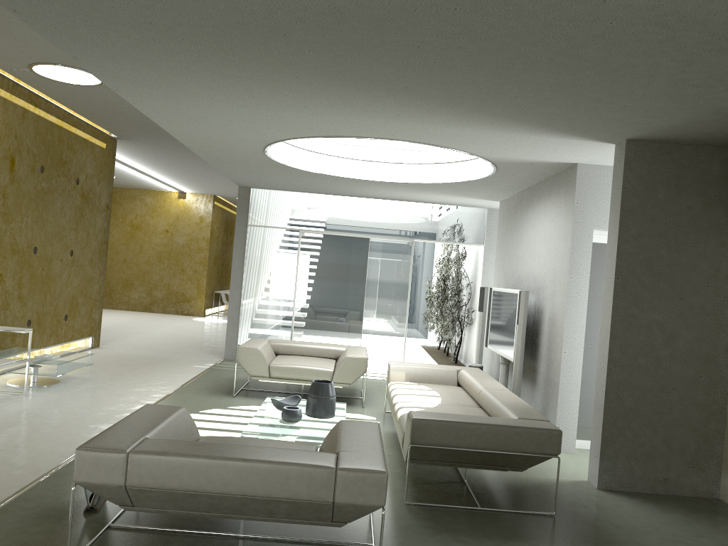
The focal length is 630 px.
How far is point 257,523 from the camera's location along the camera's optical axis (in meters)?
3.66

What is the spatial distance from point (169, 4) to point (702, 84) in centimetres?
287

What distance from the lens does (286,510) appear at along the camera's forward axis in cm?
304

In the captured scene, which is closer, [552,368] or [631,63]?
[631,63]

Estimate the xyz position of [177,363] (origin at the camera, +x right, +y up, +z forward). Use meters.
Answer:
(-2.67, -1.30, 9.02)

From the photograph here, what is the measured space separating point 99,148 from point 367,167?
426 cm

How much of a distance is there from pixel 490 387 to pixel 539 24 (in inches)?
138

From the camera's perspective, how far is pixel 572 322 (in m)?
5.89

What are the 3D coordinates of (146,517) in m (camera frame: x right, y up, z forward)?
(-1.24, -1.40, 3.61)

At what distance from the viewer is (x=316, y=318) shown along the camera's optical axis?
32.1 feet

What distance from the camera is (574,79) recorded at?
360 centimetres

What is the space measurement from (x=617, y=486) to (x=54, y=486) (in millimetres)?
4003

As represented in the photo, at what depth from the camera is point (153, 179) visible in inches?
580

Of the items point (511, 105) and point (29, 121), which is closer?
point (511, 105)

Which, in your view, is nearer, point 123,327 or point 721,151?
point 721,151

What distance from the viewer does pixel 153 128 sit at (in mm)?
8886

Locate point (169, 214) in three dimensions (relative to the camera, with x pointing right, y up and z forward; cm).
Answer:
(-521, 157, 1690)

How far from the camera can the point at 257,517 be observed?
123 inches

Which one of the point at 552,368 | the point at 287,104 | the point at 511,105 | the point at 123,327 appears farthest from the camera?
the point at 123,327

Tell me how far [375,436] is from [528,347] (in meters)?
3.82

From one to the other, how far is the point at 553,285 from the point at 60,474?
4.61m

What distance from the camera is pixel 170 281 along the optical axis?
55.5 feet

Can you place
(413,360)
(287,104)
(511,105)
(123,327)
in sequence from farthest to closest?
(123,327) > (413,360) > (287,104) > (511,105)
